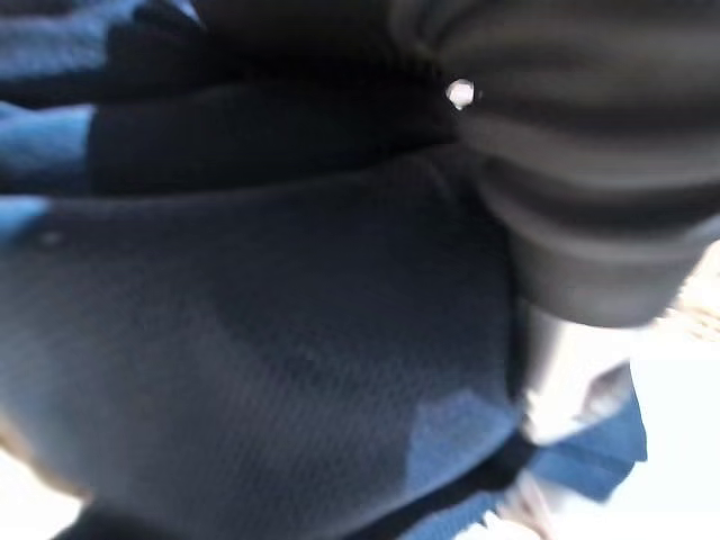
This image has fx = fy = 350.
### The surface at (x=186, y=206) is how far from the camera? In cm, please. Reply in plain English.
Measured from the camera, the surface at (x=186, y=206) is 6.3 centimeters away.

### What distance is the surface at (x=282, y=425) from the camera at? In cm, please. Reply in plain English.
The surface at (x=282, y=425) appears at a camera distance of 6.4 centimeters.

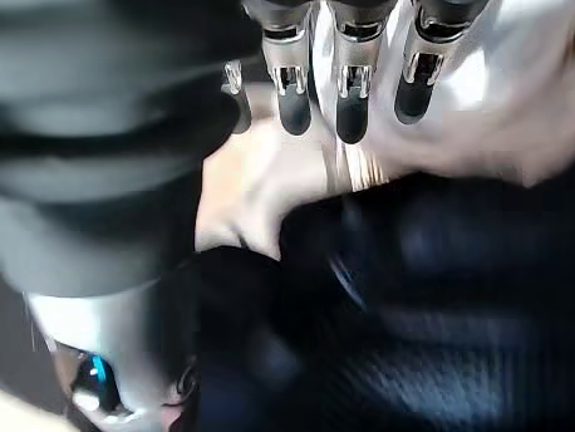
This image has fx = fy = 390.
### The surface at (x=118, y=324) is how far from the camera? In cm, please. Reply in plain English.
Measured from the camera, the surface at (x=118, y=324) is 6.9 centimeters away.

### What distance is the surface at (x=234, y=107) from the camera at? In cm, please. Reply in plain English.
The surface at (x=234, y=107) appears at a camera distance of 6.5 centimeters.

